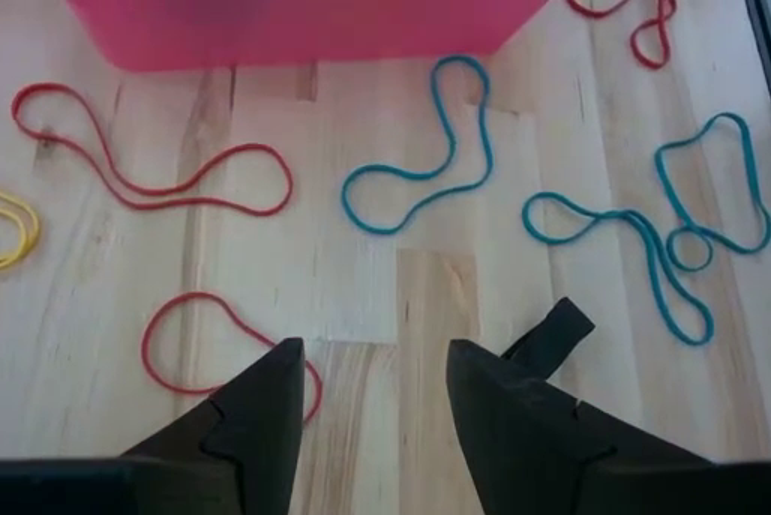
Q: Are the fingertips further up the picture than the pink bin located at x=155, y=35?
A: No
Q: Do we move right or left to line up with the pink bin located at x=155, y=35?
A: Left
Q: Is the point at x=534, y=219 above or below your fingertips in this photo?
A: Above
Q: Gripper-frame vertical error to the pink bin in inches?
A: Up: 3 in
